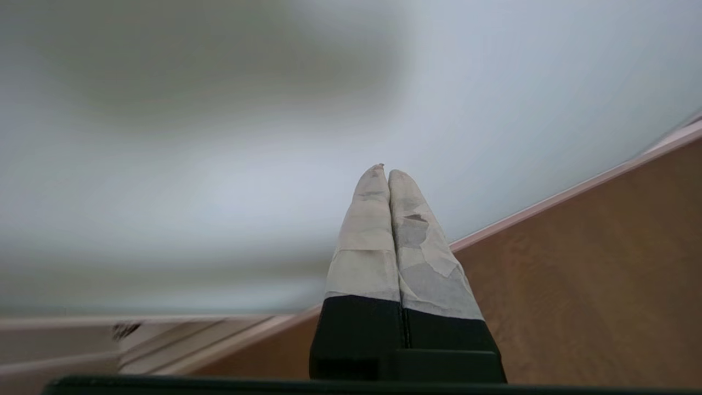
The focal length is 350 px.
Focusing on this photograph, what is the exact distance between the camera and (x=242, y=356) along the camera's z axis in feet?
2.960

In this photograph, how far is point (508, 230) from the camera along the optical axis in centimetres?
89.4

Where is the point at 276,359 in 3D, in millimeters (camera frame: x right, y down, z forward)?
(-192, 405, 885)

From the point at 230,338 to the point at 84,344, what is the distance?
0.317m

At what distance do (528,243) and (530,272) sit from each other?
0.233ft

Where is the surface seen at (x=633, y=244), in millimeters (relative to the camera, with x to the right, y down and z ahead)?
(684, 112, 846)

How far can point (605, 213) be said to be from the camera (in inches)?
34.52

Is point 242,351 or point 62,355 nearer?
point 62,355

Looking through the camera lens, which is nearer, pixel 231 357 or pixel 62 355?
pixel 62 355

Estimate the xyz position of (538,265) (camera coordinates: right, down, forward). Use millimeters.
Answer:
(454, 164, 856)

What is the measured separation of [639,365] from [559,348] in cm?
16.5

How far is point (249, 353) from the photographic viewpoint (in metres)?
0.902

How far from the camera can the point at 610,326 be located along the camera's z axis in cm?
79.5

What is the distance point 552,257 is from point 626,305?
0.184 metres

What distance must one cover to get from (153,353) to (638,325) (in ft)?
3.767

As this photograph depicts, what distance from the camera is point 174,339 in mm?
864

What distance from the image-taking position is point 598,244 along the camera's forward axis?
0.855 meters

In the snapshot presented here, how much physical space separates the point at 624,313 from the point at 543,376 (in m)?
0.243

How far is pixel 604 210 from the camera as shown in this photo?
879mm

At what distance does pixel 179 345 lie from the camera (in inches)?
33.75
